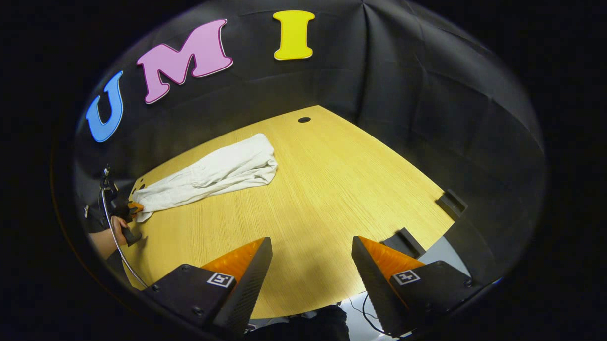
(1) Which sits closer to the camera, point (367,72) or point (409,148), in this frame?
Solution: point (367,72)
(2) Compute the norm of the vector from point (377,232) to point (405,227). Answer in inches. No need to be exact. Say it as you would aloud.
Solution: two inches
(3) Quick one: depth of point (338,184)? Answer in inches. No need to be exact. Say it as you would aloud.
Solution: fourteen inches
